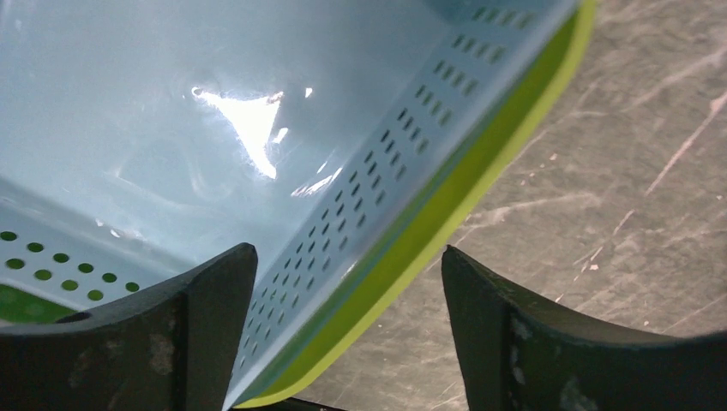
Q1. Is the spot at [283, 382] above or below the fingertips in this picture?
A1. The spot at [283, 382] appears below the fingertips in the picture.

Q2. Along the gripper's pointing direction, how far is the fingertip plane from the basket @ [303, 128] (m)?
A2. The basket is 0.106 m ahead.

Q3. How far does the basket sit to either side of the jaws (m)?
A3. Estimate: 0.032 m to the left.

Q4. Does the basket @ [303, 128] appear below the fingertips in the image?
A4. No.

